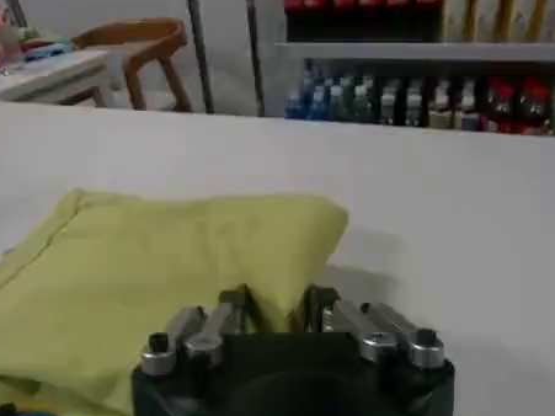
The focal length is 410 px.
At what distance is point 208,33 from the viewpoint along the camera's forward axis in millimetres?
1933

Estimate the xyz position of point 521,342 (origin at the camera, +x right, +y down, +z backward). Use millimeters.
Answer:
(134, 74, -225)

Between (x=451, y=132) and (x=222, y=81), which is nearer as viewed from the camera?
(x=451, y=132)

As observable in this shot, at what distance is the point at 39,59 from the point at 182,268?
1.09m

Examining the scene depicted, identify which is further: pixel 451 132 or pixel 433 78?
pixel 433 78

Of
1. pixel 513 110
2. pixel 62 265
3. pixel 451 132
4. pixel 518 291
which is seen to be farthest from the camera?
pixel 513 110

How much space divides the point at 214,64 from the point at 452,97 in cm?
123.4

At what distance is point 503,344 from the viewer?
22.5 cm

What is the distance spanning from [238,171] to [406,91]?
978 mm

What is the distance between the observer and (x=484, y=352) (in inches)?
8.73

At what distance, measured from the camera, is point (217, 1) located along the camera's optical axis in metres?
1.83

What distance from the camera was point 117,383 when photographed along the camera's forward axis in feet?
0.70

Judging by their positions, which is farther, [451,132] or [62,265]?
[451,132]

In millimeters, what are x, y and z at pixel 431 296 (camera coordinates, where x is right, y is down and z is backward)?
(97, 56, -259)

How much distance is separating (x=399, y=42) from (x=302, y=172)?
0.84 meters

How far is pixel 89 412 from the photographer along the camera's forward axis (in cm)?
21.1

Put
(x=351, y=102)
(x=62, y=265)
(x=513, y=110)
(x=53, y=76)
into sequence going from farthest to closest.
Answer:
(x=351, y=102), (x=513, y=110), (x=53, y=76), (x=62, y=265)

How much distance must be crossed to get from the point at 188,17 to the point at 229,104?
0.44m

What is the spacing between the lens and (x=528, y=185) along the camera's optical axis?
0.35m

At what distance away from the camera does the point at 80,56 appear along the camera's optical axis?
1.05 m

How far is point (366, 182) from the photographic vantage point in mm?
383

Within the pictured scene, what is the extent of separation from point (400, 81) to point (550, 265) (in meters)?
1.12

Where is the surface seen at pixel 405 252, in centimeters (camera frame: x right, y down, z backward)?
(9.2, 3.2, -29.6)
